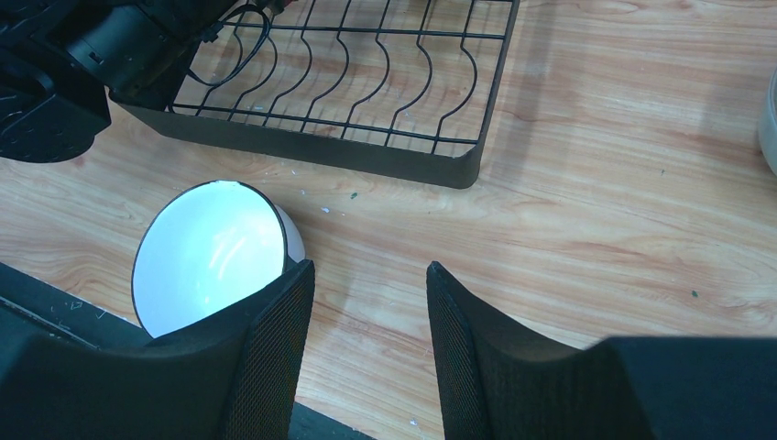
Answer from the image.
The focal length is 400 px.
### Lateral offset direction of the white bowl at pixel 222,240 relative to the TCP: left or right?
Left.

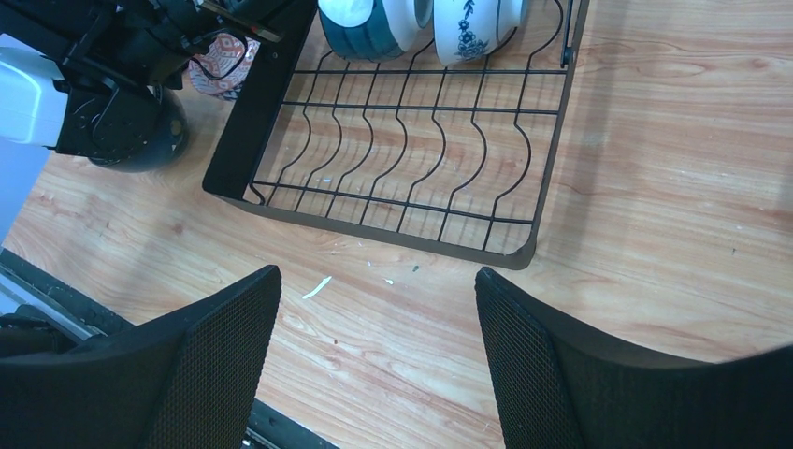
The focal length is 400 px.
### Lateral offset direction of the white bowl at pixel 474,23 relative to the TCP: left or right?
Right.

